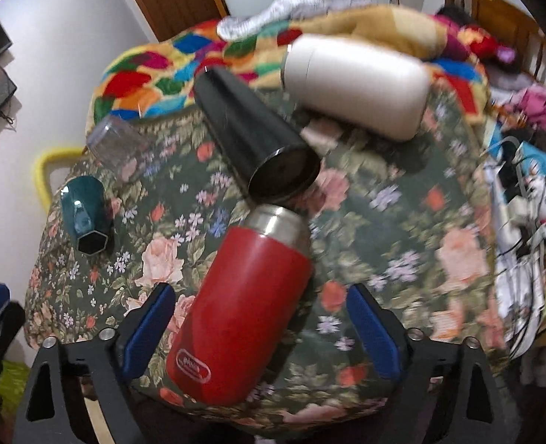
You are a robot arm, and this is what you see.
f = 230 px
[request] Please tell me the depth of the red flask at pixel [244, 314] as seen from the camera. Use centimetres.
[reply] 10.8cm from the camera.
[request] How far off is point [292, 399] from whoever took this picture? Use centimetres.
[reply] Estimated at 12.7cm.
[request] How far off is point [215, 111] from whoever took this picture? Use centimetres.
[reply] 19.0cm from the camera.
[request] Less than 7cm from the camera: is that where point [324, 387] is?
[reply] no
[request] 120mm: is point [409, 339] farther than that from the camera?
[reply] no
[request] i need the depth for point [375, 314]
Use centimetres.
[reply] About 8.5cm.
